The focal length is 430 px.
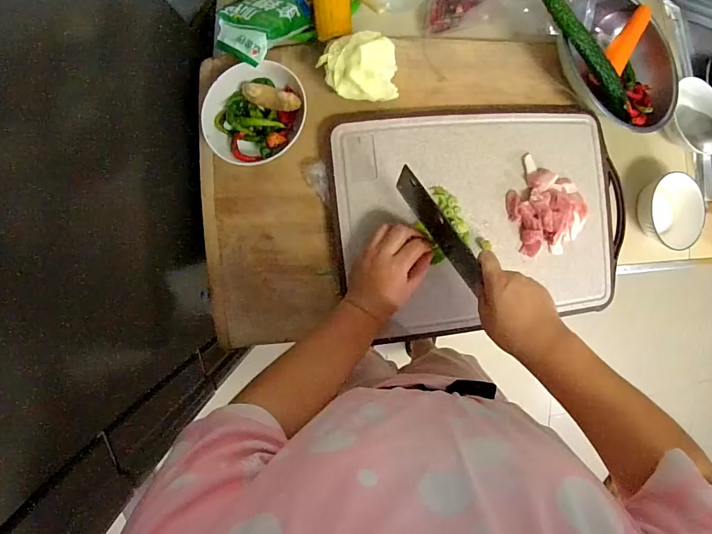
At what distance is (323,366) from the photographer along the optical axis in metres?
0.439

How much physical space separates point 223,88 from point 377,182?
243mm

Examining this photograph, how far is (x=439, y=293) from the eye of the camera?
1.813 ft

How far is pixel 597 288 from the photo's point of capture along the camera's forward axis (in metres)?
0.561

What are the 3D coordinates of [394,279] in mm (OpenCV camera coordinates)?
(45, 14, 499)

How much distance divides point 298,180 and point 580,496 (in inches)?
19.42

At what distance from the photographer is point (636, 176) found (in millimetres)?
594

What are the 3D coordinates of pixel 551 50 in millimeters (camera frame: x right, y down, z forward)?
(286, -331, 539)

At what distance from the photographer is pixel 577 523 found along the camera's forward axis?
20.7cm

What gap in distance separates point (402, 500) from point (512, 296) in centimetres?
23.6

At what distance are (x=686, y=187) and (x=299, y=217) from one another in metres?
0.632

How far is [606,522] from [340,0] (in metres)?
0.618

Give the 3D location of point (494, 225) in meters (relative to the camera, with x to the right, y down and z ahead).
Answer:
(0.185, -0.056, 0.552)

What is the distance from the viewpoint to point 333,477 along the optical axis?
250mm

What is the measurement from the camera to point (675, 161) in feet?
1.942

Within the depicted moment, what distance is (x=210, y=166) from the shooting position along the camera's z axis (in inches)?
22.96

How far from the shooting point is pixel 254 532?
20.8cm
